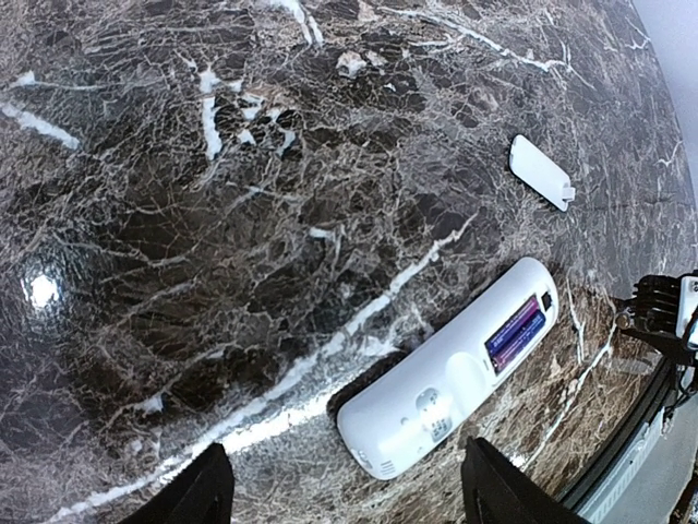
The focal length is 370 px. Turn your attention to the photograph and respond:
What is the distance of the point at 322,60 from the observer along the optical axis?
15.2 centimetres

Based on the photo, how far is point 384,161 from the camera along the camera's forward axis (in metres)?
0.164

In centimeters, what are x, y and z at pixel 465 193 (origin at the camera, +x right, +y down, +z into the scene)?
(6.5, -3.6, 18.4)

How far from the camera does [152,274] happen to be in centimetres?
12.4

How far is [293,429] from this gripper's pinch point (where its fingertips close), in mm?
59

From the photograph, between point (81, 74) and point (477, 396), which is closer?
point (81, 74)

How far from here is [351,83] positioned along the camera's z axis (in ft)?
0.519

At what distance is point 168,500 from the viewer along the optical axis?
0.062 metres

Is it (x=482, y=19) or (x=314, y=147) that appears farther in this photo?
(x=482, y=19)

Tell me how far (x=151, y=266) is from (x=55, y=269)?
0.038 m

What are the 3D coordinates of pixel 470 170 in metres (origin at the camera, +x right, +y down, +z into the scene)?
(0.069, -0.049, 0.186)

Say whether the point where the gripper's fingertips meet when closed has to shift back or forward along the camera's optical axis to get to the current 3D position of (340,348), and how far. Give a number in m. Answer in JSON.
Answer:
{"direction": "forward", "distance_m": 0.062}

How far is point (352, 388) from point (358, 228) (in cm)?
6.9

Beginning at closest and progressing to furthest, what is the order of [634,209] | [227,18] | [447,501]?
[227,18] < [447,501] < [634,209]

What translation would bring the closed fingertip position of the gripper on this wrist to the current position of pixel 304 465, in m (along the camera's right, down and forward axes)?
(-0.018, 0.034, 0.054)

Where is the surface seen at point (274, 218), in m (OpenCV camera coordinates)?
(-0.025, -0.017, 0.144)

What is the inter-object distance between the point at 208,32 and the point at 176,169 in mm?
63

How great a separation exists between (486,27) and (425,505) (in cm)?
29.4

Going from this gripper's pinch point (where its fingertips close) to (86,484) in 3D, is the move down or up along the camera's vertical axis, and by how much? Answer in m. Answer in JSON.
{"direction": "down", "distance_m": 0.034}

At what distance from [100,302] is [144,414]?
45 millimetres

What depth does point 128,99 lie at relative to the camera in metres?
0.119

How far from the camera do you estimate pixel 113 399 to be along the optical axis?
116 millimetres

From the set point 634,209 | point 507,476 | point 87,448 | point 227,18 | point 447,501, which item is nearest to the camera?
point 507,476

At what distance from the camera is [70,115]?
0.110 meters

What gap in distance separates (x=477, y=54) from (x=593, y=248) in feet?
0.547

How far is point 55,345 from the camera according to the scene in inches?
4.25

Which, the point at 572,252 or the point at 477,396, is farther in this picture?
the point at 572,252
